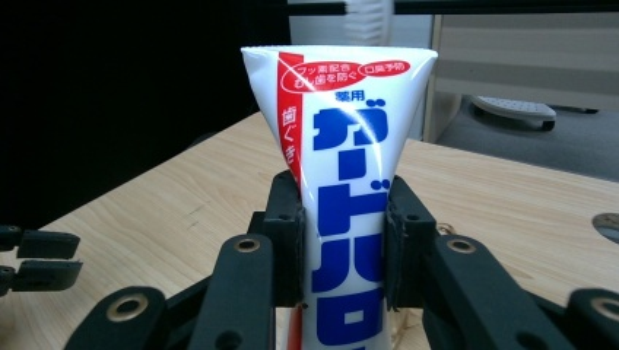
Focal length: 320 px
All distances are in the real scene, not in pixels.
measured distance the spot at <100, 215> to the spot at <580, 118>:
2.200 m
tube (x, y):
<343, 146>
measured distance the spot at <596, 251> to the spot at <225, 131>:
0.518 m
